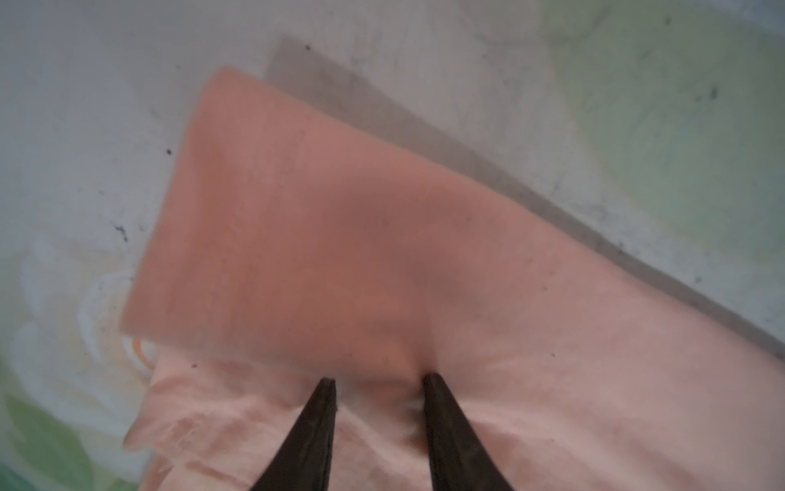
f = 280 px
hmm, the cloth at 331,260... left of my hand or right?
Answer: Left, no doubt.
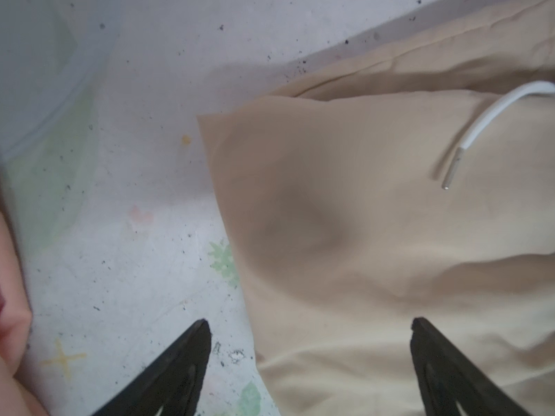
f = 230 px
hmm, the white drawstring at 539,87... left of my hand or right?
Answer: Right, no doubt.
